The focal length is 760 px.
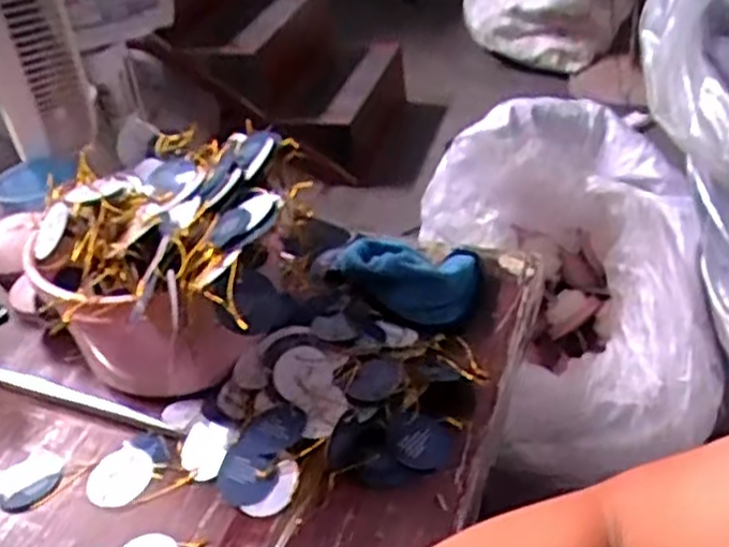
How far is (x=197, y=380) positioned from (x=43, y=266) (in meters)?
0.16

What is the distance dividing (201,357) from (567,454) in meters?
0.43

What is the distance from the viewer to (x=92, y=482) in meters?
0.63

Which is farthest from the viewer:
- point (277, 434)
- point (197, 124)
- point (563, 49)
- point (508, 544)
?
point (197, 124)

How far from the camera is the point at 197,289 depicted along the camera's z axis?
0.59 m

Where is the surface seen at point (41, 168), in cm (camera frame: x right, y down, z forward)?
(-38.2, -12.4, 91.8)

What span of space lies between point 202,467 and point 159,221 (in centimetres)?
53.1

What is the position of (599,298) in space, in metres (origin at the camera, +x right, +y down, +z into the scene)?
(0.297, 0.032, 0.943)

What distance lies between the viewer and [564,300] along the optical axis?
93.3 cm

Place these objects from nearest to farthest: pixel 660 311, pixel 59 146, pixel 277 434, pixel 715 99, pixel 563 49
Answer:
pixel 715 99, pixel 277 434, pixel 660 311, pixel 59 146, pixel 563 49

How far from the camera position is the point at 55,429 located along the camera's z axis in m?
0.69

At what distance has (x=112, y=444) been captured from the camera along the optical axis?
2.181 ft

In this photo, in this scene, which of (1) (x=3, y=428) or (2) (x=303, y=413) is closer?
(2) (x=303, y=413)

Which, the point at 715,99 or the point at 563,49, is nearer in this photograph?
the point at 715,99

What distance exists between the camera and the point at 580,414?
0.83 meters

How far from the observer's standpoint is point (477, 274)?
0.74m

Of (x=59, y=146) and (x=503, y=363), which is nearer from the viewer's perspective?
(x=503, y=363)

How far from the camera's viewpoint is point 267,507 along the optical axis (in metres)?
0.60

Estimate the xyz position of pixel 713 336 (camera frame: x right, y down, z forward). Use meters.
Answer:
(0.383, 0.069, 0.814)

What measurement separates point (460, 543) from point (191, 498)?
32.2 centimetres

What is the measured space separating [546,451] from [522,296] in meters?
0.22

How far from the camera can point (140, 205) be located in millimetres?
705

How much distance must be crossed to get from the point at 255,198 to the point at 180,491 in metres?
0.24
